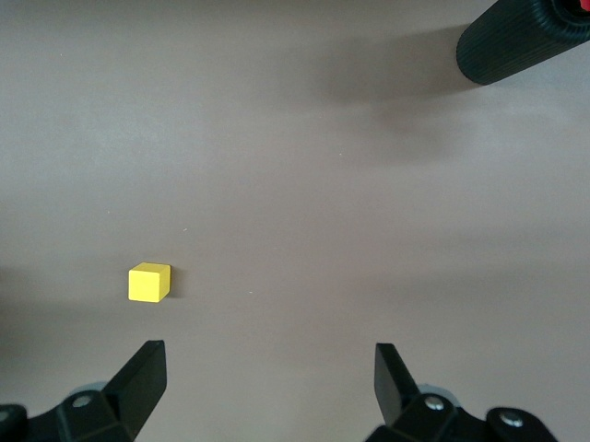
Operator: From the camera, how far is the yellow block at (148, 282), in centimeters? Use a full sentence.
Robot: The camera is separated from the yellow block at (148, 282) by 55.1 centimeters.
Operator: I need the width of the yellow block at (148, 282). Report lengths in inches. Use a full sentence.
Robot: Width-wise, the yellow block at (148, 282) comes in at 2.7 inches.
